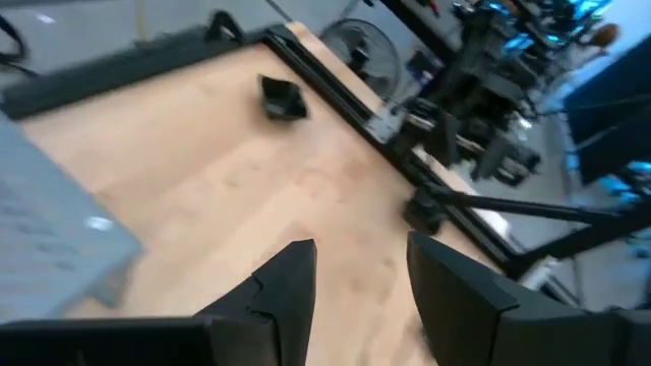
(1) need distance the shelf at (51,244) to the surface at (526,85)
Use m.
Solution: They're about 0.552 m apart.
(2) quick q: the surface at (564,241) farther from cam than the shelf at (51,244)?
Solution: yes
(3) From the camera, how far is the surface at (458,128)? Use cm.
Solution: 44.0 cm, roughly.
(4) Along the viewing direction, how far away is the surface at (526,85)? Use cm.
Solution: 46.3 cm or so.
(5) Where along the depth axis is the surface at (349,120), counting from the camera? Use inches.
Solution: Depth: 27.7 in.
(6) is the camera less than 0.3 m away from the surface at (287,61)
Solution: no
